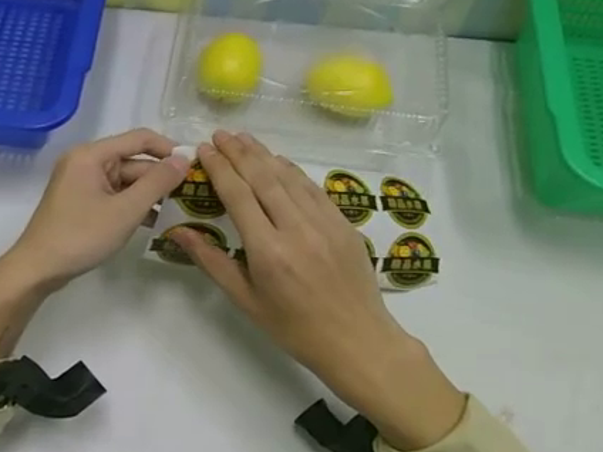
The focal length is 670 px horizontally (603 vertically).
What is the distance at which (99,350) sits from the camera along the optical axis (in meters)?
0.485

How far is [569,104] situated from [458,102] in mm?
129

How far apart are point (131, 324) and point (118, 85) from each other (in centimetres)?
24.9

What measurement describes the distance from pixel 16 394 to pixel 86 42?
29.1 cm

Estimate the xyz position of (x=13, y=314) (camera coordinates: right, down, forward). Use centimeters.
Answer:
(-16.2, 5.9, 36.4)

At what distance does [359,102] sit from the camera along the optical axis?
23.99 inches

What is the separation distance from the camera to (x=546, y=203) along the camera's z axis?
2.083 ft

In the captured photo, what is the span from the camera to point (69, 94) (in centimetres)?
45.7

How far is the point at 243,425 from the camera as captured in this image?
1.611 feet

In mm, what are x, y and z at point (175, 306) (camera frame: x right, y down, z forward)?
(-94, 69, 510)

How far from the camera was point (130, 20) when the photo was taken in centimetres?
62.2

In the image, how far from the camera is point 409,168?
0.628 metres

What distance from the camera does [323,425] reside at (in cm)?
47.2

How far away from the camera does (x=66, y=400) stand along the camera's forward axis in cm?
39.0

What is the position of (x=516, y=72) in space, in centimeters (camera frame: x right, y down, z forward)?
(19.0, -16.0, 69.3)
